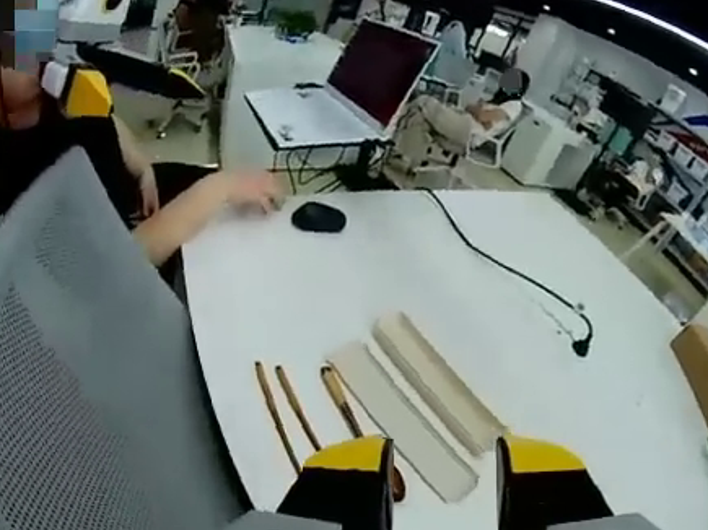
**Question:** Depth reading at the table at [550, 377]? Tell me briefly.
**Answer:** 0.47 meters.

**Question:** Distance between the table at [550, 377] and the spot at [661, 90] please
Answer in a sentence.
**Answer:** They're about 6.23 meters apart.

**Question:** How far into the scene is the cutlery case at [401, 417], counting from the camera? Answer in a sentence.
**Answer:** That's 0.39 meters.

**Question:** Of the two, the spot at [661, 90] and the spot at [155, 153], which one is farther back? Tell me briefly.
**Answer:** The spot at [661, 90].

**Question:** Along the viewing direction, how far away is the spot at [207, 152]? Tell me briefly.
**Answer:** Looks like 2.31 meters.

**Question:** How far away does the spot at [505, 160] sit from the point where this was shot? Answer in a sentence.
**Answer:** It's about 3.52 meters away.

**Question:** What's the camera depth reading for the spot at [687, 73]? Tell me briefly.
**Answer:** Roughly 2.86 meters.

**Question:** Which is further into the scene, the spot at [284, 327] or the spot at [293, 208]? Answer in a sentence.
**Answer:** The spot at [293, 208] is more distant.

